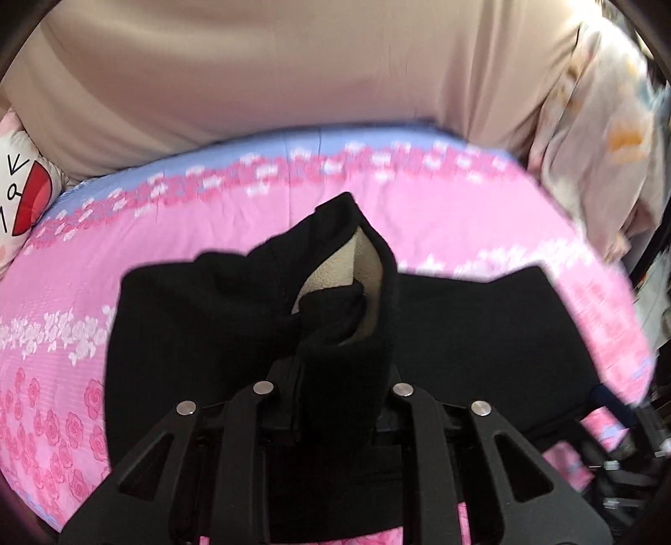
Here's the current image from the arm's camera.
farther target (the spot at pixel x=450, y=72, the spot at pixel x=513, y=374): The spot at pixel x=450, y=72
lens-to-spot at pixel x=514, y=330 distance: 0.166 m
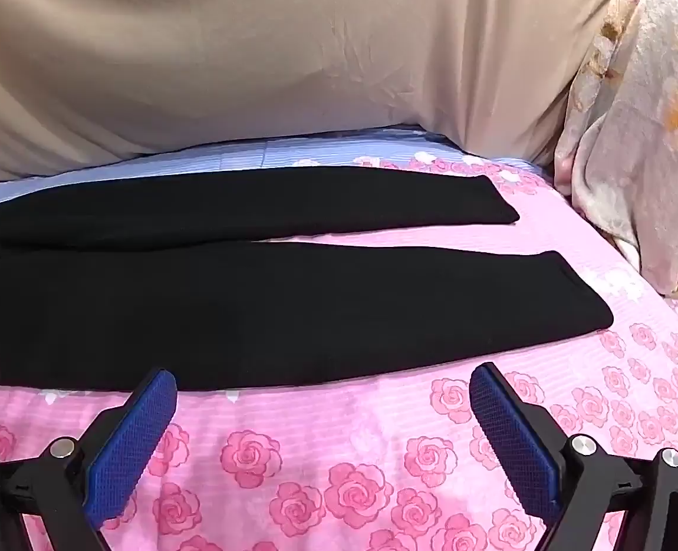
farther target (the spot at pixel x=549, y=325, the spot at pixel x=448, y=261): The spot at pixel x=448, y=261
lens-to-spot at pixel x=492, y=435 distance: 0.093 m
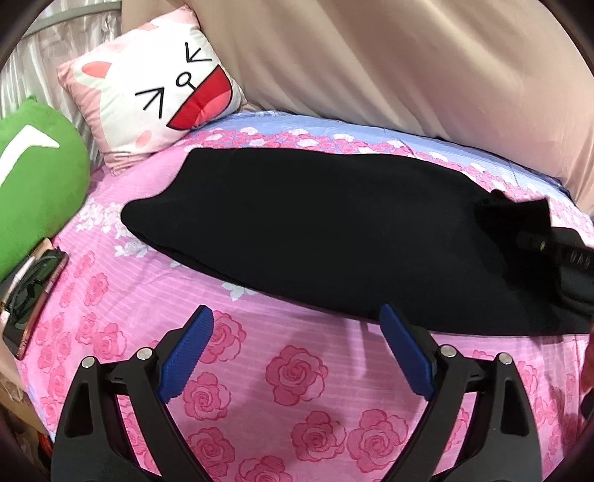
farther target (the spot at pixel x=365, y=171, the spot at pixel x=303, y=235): The spot at pixel x=365, y=171
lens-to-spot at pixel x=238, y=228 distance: 0.174 m
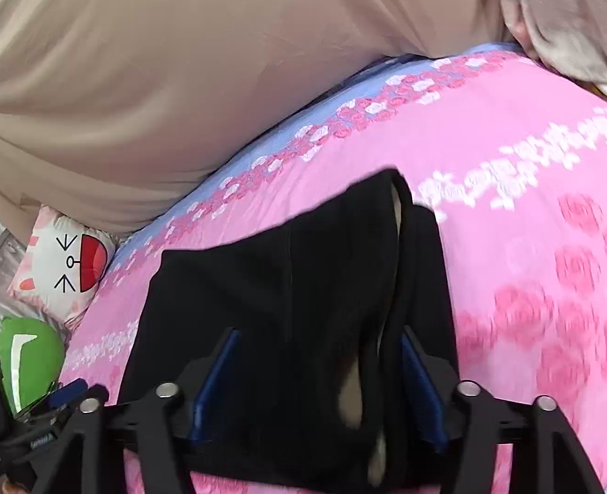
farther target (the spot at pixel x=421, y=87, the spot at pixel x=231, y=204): The spot at pixel x=231, y=204
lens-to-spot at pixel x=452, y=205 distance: 0.206 m
